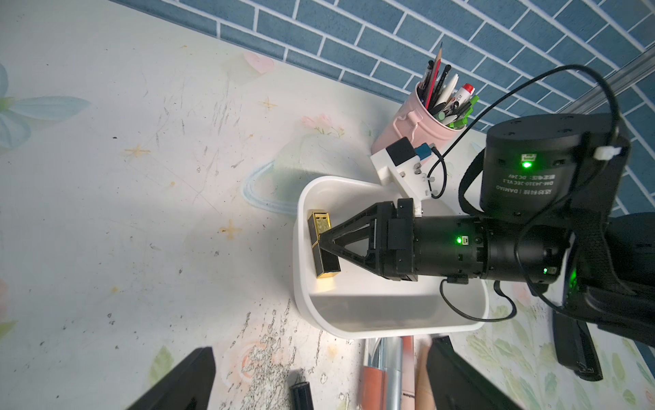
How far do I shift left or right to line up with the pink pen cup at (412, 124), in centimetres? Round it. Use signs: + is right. 14
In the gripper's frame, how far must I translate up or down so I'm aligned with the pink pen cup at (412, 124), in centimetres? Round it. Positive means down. -5
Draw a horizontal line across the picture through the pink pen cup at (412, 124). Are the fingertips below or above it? below
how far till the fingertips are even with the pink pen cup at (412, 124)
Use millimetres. 294
